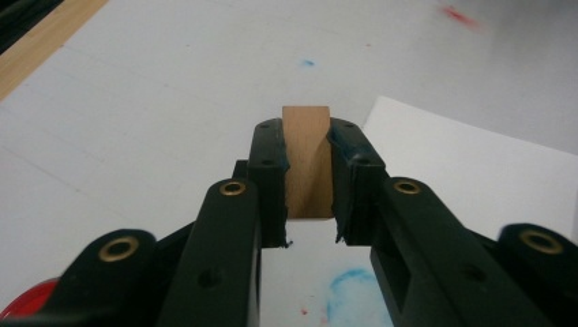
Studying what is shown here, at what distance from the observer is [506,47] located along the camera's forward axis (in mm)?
258

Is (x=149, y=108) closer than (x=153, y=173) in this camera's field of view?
No

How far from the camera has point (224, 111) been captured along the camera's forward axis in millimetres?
262

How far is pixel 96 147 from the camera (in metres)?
0.261

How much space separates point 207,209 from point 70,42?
1.223 feet

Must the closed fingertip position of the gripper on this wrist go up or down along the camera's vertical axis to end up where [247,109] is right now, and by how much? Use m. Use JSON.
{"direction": "up", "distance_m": 0.043}

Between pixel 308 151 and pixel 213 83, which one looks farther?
pixel 213 83

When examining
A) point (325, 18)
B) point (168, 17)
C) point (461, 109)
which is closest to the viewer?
point (461, 109)

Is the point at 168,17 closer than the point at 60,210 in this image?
No

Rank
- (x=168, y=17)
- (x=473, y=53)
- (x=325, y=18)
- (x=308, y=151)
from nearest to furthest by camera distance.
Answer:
(x=308, y=151), (x=473, y=53), (x=325, y=18), (x=168, y=17)

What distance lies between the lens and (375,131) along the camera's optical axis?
237 millimetres

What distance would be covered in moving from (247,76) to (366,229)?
0.223 meters

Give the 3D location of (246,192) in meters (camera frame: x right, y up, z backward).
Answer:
(-0.011, -0.007, -0.076)

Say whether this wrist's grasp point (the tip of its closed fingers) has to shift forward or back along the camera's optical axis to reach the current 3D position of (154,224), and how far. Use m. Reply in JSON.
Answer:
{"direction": "forward", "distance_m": 0.115}

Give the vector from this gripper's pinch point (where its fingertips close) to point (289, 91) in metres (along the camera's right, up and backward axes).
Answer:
(-0.004, 0.059, -0.156)

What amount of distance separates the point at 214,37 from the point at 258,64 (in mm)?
64

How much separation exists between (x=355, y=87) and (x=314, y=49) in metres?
0.060

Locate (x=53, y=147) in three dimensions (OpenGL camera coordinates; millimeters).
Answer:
(-214, 15, -266)

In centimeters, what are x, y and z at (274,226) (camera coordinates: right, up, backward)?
(-0.4, -1.8, -8.5)

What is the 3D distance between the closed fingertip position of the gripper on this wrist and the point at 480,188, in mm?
166

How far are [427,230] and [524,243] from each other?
0.068ft

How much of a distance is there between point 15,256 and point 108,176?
0.086m

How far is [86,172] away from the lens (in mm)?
250

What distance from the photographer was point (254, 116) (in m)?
0.256

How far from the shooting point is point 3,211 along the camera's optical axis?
242mm

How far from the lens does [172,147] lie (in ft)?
0.826

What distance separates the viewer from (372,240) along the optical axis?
0.088 m
